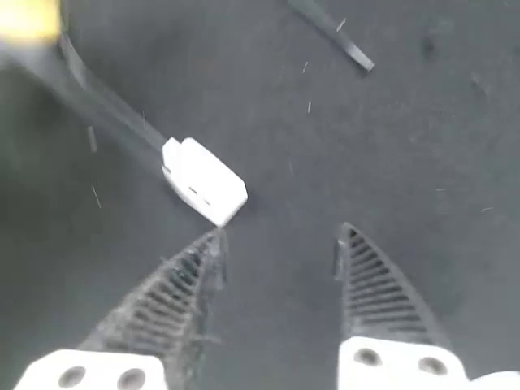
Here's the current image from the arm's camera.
Input: Would the white two-prong plug seen at (205, 192) make it through a 6 centimetres-wide passage?
(A) Yes
(B) No
Output: (A) Yes
Input: Give me a length estimate for the white two-prong plug seen at (205, 192).
(A) 6 centimetres
(B) 9 centimetres
(C) 4 centimetres
(D) 3 centimetres
Output: (A) 6 centimetres
